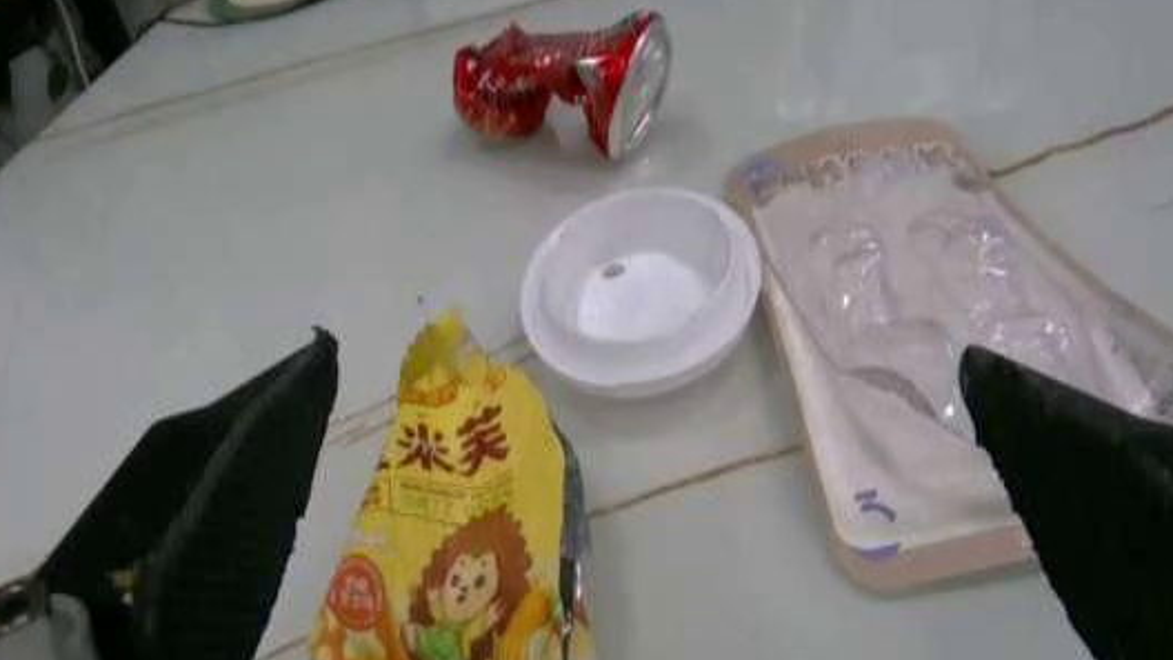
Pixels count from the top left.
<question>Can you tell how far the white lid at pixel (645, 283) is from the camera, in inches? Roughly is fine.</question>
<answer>Approximately 12 in.</answer>
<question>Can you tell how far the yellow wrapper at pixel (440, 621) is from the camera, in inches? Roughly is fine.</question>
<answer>Approximately 8 in.</answer>
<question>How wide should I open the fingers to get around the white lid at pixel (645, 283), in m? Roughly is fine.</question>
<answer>Probably around 0.09 m.</answer>
